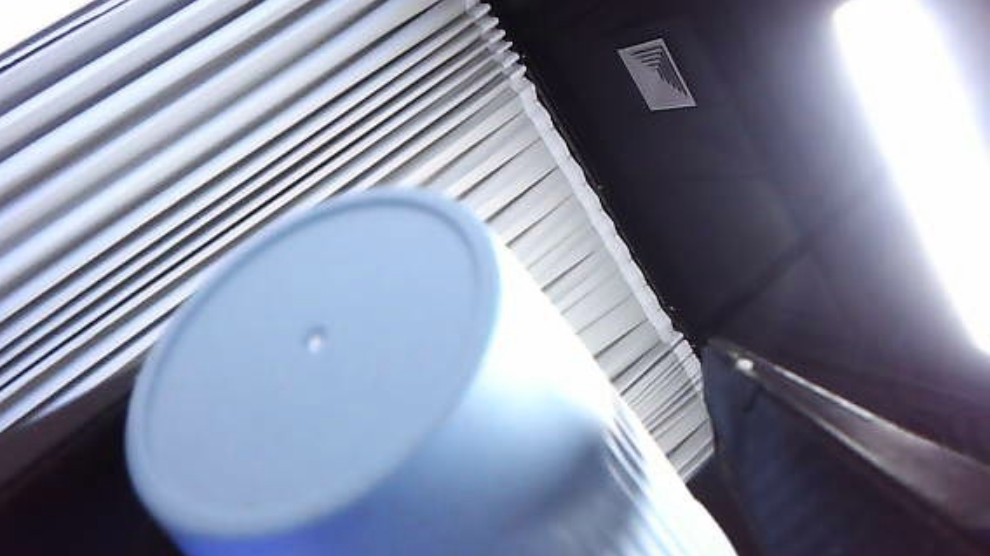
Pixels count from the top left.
<question>tool tip to the pale blue cup at 400,438, distance please
Give it in centimetres. Round it.</question>
<answer>4 centimetres</answer>
